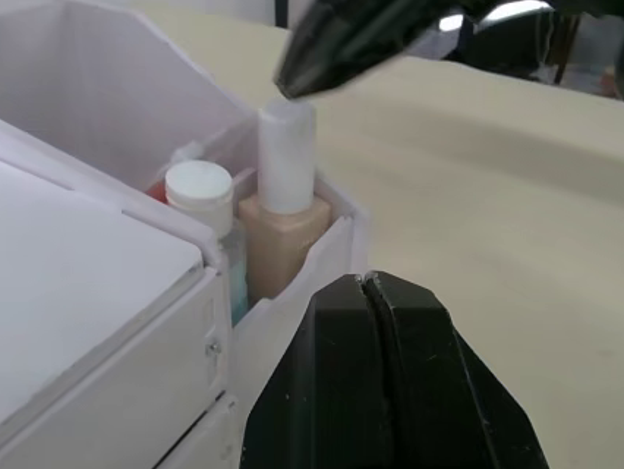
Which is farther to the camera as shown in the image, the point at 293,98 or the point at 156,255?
the point at 293,98

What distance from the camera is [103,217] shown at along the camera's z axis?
170 mm

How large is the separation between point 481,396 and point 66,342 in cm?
10.0

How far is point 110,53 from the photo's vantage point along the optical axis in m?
0.30

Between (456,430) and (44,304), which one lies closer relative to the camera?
(456,430)

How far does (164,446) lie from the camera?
0.551 ft

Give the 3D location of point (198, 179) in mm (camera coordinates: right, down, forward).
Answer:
(-39, -19, 199)

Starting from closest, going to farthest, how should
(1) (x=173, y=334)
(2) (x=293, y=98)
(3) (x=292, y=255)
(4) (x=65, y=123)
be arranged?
(1) (x=173, y=334) → (2) (x=293, y=98) → (3) (x=292, y=255) → (4) (x=65, y=123)

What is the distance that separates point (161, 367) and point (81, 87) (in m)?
0.22

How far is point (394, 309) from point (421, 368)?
0.035 ft

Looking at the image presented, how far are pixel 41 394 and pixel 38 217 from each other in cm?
6.5

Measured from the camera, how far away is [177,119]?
0.30m

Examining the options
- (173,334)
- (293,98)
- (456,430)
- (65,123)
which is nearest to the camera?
(456,430)

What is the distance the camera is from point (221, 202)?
0.20 m

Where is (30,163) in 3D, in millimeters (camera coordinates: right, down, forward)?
(-92, -23, 187)

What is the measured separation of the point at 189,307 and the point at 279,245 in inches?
4.00

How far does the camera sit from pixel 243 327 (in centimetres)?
21.4

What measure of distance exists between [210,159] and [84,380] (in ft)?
0.48

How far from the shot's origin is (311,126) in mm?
248

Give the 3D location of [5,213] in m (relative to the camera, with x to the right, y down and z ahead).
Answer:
(-0.090, -0.006, 0.169)

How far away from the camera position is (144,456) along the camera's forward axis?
0.525 ft

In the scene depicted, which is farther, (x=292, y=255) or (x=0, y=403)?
(x=292, y=255)

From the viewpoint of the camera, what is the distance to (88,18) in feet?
0.98
